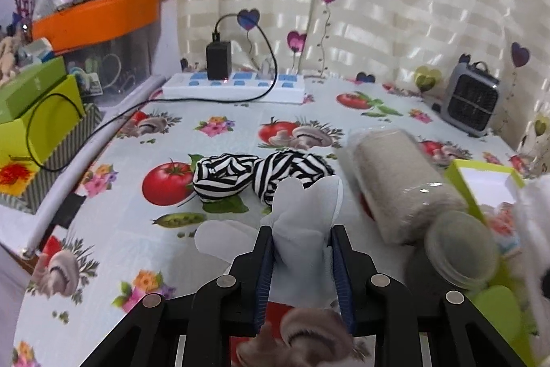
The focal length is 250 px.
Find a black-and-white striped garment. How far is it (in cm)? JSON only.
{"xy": [218, 177], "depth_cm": 23.6}
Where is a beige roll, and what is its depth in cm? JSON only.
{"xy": [405, 192], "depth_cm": 19.9}
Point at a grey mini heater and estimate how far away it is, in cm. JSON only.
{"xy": [470, 102], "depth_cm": 40.0}
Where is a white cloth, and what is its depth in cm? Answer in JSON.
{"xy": [301, 218], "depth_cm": 10.7}
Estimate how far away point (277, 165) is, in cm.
24.9
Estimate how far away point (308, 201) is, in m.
0.110
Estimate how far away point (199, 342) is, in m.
0.050
